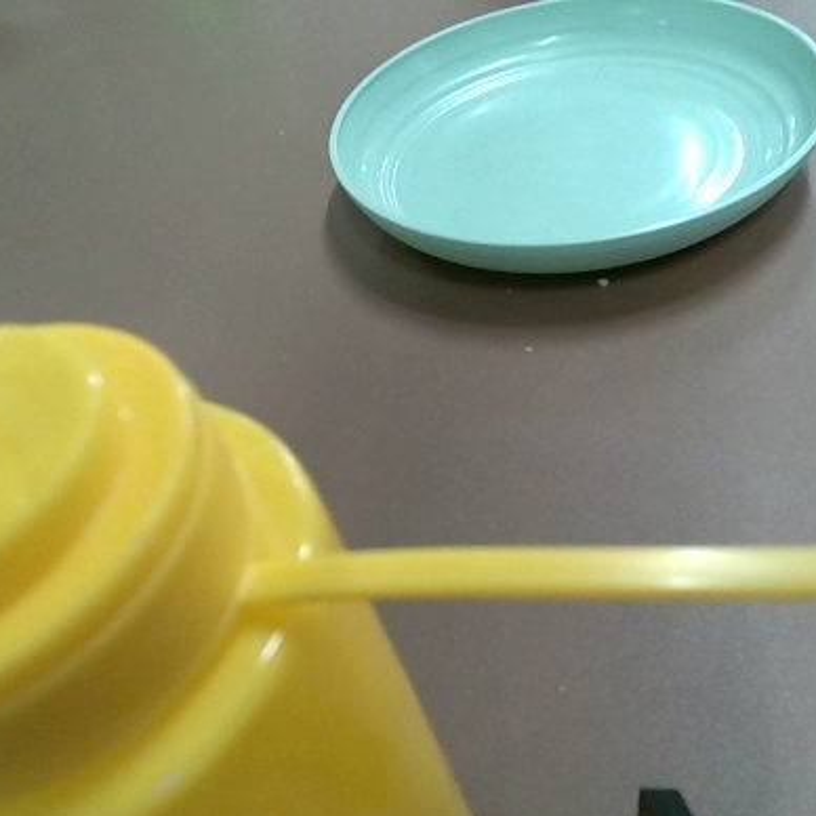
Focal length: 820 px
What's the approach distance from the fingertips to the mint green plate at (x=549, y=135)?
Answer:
8.3 inches
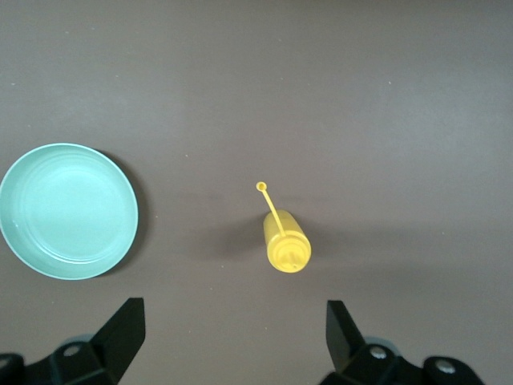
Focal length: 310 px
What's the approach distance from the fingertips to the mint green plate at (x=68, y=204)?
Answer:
11.8 inches
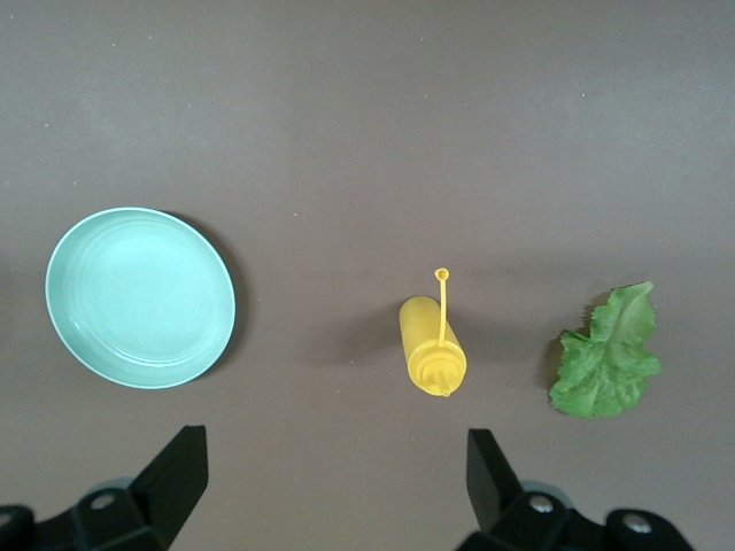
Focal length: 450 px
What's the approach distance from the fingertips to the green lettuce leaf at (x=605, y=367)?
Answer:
12.9 inches
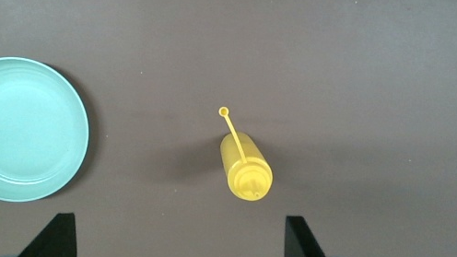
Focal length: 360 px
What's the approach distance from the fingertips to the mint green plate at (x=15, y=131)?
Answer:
13.2 inches
